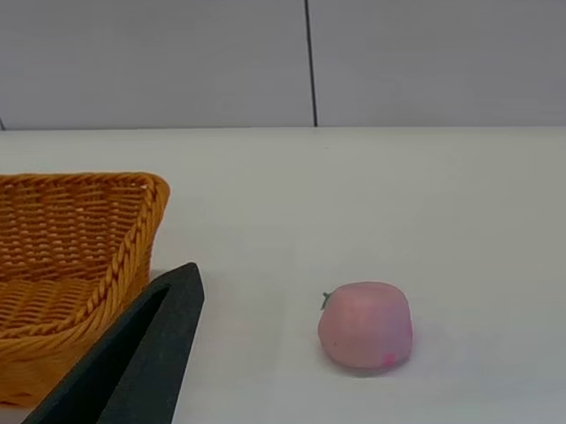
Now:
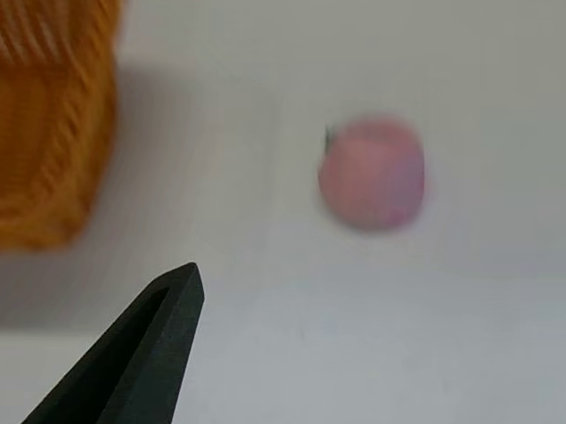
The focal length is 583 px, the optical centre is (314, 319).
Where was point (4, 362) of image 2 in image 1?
out of view
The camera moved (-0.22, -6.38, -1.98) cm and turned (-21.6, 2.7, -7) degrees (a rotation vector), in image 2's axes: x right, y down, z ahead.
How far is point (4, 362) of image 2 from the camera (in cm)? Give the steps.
Match in image 1: out of view, so can't triangulate
Estimated depth ~ 35.0 cm
